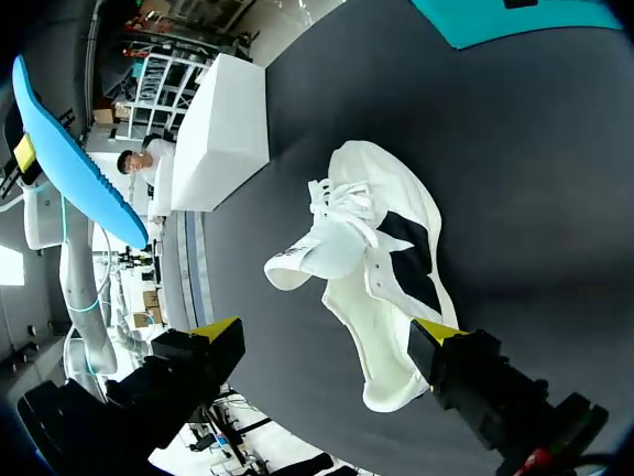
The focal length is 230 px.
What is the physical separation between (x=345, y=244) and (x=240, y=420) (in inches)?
175.73

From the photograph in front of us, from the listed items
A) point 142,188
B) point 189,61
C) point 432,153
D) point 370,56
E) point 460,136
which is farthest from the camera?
point 142,188

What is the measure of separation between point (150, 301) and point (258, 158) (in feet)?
13.813

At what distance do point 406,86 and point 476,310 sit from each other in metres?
0.289

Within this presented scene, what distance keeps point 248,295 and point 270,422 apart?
274.1 cm

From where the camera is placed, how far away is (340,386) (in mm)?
335

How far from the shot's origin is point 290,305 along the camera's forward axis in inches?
16.63

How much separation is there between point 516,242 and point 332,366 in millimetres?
328

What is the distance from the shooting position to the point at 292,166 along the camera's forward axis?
0.409 metres

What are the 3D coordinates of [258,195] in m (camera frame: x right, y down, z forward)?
(-0.130, -0.093, 0.494)

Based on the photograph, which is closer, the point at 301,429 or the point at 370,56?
the point at 370,56

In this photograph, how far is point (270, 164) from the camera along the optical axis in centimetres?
46.0

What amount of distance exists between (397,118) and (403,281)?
0.210 meters

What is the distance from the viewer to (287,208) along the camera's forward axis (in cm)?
42.0

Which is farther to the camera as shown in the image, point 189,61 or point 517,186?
point 189,61

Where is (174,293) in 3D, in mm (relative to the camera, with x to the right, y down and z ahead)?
(-1079, 417, 1473)

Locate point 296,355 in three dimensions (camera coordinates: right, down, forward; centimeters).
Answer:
(-4.2, 23.2, 41.6)

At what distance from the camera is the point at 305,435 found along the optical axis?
41.6 cm

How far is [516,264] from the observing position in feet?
0.545

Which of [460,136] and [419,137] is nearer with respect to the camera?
[460,136]

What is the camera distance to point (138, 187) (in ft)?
10.391

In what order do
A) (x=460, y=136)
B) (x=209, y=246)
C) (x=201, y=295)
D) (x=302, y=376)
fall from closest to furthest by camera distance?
(x=460, y=136), (x=302, y=376), (x=209, y=246), (x=201, y=295)

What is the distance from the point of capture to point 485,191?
18.9 cm
